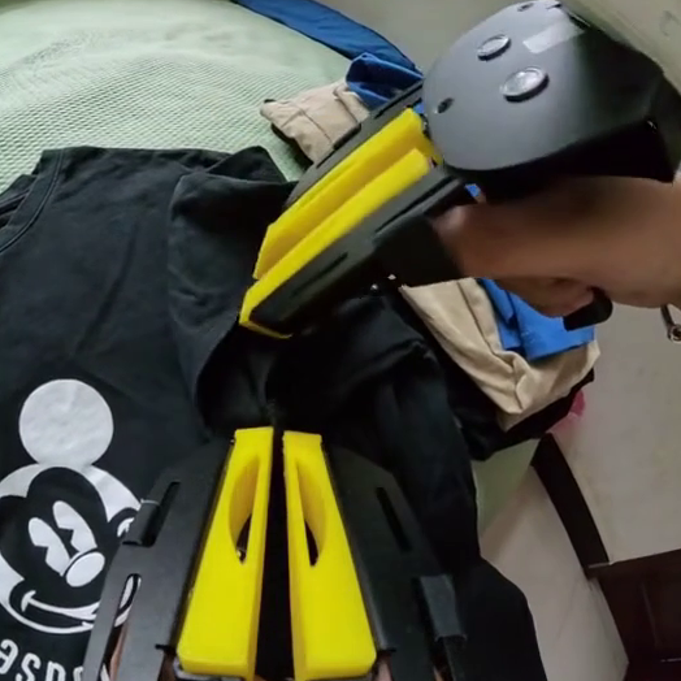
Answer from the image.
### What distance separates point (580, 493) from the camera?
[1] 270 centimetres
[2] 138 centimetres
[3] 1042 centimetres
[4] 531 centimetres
2

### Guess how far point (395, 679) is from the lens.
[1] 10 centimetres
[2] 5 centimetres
2

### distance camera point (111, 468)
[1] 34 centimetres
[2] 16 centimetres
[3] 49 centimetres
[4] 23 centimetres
2

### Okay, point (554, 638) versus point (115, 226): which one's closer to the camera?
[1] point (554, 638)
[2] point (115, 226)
2

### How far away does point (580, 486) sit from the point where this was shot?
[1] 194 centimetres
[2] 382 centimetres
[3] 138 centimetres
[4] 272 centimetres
3

